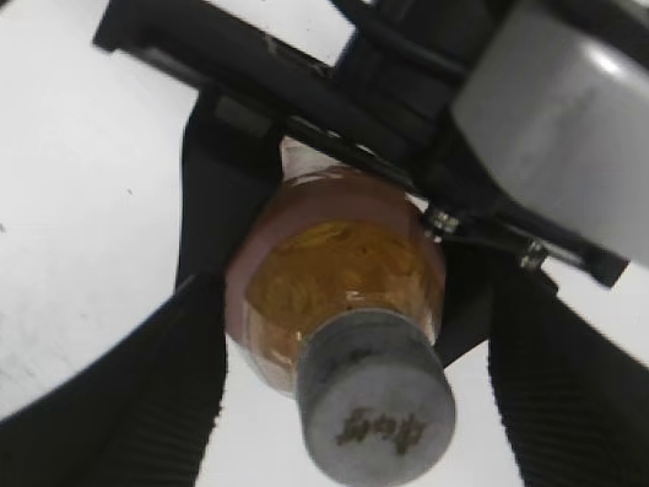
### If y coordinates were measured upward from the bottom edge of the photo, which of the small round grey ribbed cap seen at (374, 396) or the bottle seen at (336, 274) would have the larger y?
the bottle

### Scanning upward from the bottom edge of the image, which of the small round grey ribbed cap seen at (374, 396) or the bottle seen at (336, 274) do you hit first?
the small round grey ribbed cap

